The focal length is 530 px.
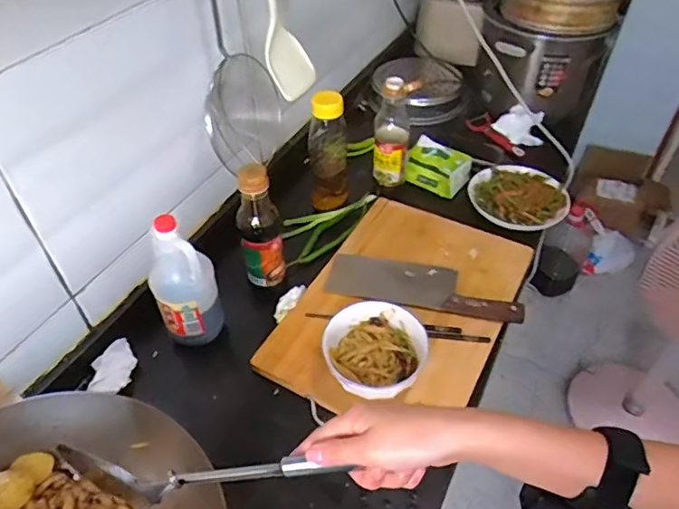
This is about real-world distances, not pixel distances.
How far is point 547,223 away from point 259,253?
0.51 m

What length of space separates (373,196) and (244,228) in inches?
12.56

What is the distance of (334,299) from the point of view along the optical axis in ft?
2.75

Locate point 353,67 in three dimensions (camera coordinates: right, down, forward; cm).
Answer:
(3.3, -44.4, 125.9)

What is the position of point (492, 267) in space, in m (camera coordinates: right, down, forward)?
(0.263, 0.022, 0.907)

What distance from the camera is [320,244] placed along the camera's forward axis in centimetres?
100.7

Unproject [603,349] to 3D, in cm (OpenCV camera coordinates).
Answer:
(83.9, 30.1, 168.6)

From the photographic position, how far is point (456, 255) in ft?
2.89

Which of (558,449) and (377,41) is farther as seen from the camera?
(377,41)

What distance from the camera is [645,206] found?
1.77 m

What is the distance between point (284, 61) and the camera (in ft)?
2.62

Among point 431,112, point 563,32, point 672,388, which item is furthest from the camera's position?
point 672,388

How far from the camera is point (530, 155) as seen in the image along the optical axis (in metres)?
1.11

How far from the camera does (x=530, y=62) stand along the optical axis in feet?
3.35

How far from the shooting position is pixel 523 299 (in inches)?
64.29

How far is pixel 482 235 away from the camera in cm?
91.4

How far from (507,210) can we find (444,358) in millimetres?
324

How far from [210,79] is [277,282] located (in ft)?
1.07

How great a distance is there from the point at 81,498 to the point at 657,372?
1.58 meters

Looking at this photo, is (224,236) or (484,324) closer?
(484,324)

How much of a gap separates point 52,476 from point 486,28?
105.6 cm

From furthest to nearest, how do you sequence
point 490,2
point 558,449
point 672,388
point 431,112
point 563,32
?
point 672,388, point 431,112, point 490,2, point 563,32, point 558,449

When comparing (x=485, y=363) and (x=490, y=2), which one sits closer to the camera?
(x=485, y=363)
